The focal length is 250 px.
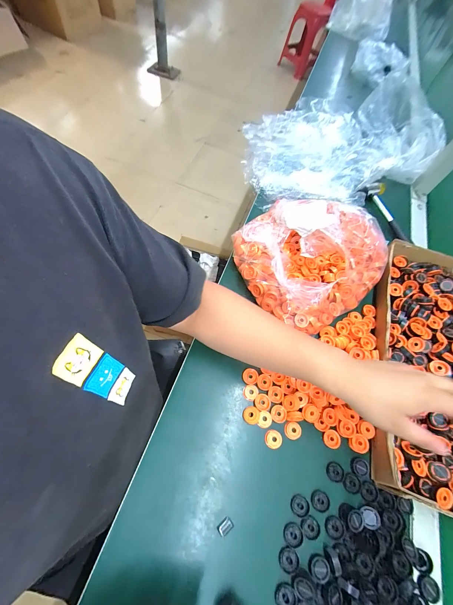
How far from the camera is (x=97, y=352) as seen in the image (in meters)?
0.230

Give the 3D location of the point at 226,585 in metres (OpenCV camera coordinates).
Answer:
(0.000, 0.358, 0.317)

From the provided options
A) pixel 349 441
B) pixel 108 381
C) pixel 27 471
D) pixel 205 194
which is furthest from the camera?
pixel 205 194

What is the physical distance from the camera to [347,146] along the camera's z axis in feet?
2.088

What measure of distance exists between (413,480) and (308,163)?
0.663 meters

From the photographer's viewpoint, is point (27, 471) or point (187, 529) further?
point (187, 529)

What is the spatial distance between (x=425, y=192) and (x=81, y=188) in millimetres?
844

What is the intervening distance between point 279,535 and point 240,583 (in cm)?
7.2

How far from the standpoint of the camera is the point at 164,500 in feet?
1.116

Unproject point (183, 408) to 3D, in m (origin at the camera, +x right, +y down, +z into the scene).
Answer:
(-0.068, 0.169, 0.399)

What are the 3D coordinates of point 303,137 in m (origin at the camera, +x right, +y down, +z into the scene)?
(0.193, -0.414, 0.630)

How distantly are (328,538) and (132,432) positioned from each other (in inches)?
11.97

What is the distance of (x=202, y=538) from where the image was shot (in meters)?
0.328

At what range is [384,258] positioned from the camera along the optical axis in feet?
1.568

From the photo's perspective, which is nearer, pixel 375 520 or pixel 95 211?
pixel 95 211

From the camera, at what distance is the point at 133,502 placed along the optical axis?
0.334 m

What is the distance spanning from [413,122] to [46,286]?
1.017 meters

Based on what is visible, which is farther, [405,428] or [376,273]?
[376,273]

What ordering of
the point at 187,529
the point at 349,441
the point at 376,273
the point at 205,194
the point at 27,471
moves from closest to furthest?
1. the point at 27,471
2. the point at 187,529
3. the point at 349,441
4. the point at 376,273
5. the point at 205,194

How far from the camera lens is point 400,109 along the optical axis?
726 millimetres

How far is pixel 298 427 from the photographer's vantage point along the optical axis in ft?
1.288

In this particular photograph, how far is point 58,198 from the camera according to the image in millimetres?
180

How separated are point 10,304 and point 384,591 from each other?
0.524 meters
